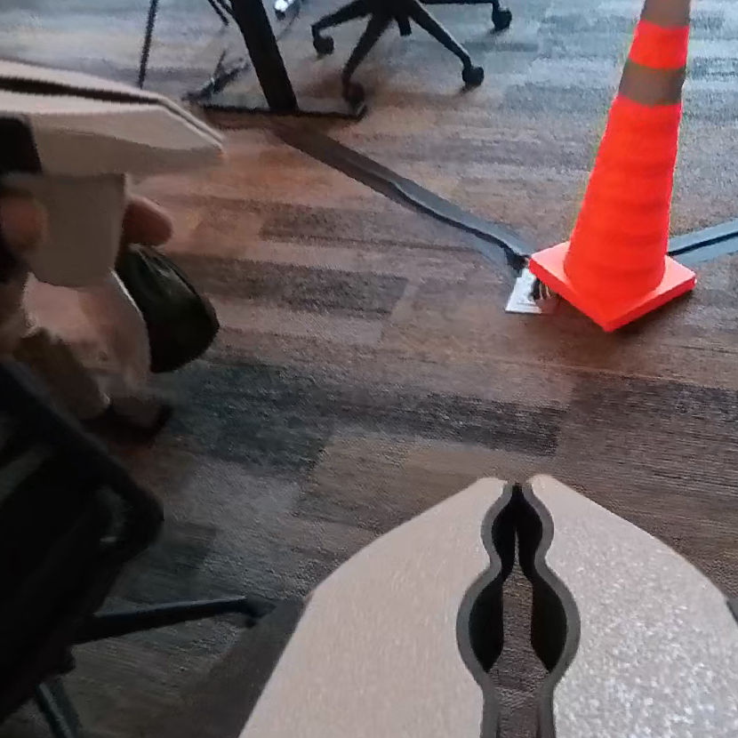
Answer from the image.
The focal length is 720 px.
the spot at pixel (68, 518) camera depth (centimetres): 103.1
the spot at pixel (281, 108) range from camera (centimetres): 266.9
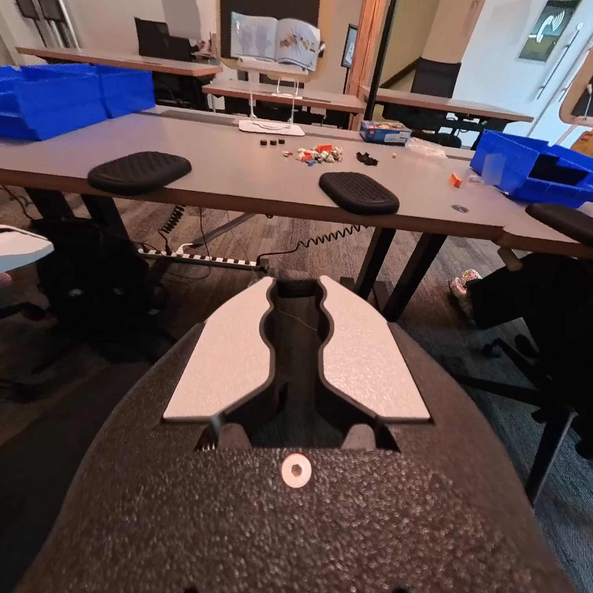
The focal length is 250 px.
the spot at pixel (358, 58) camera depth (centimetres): 241.4
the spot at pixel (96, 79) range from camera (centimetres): 68.9
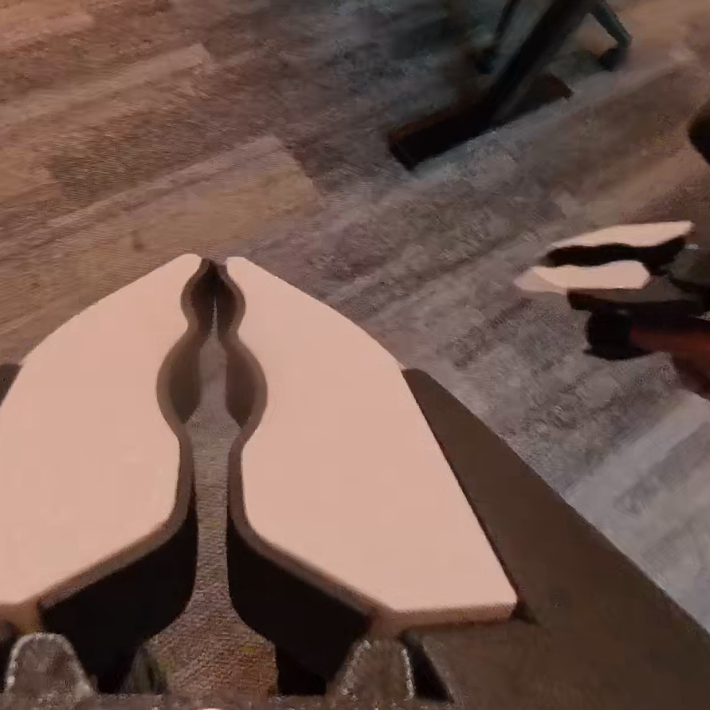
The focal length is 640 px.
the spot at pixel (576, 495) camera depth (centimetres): 131.2
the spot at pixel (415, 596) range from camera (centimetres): 6.9
